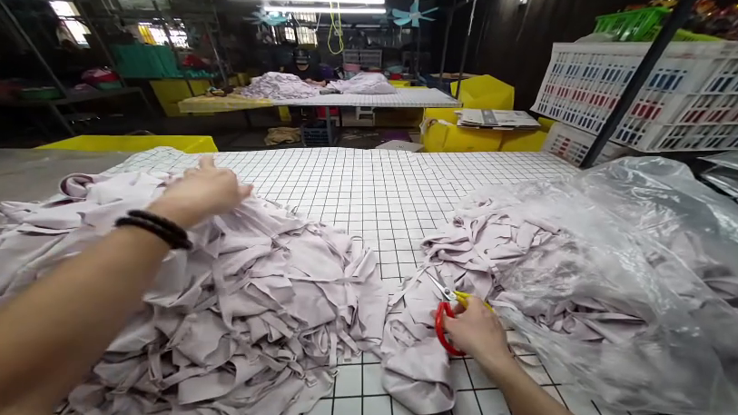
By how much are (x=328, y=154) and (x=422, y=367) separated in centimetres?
105.8

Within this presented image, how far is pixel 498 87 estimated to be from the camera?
6.991 ft

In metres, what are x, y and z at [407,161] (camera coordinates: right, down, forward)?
(0.162, -0.254, 1.154)

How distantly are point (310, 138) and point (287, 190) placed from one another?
7.665 ft

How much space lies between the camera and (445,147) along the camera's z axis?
1872mm

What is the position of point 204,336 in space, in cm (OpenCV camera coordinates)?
(-20.1, 20.9, 37.4)

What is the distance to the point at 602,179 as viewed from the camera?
2.053ft

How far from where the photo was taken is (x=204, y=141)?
59.68 inches

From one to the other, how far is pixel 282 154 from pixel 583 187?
1.09 meters

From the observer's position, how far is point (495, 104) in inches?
83.35

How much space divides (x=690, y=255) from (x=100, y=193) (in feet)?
3.05

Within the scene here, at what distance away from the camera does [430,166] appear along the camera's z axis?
3.683ft

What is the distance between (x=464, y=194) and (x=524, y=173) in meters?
0.35

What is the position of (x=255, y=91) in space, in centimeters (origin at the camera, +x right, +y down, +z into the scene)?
(-102.9, -141.7, 258.1)

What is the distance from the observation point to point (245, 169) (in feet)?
3.59

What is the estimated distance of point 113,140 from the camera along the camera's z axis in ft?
4.62

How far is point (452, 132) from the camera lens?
1.81 meters
